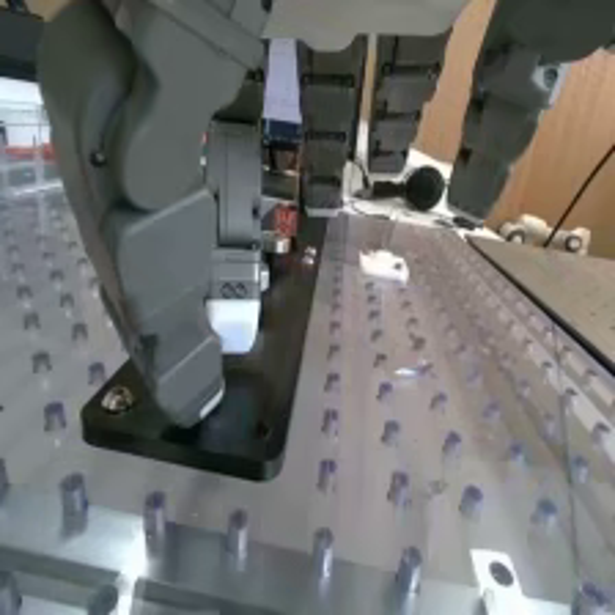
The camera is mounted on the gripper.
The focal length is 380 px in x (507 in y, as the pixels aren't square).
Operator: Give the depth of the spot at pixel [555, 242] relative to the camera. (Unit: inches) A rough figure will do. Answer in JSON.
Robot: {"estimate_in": 98}
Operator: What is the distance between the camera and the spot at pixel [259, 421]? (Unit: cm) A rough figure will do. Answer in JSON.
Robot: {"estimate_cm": 13}
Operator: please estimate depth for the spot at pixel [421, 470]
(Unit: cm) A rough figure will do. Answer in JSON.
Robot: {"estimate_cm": 13}
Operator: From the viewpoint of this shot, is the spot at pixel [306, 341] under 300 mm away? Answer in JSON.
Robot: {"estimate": true}
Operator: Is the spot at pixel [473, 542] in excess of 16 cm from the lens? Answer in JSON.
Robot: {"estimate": false}
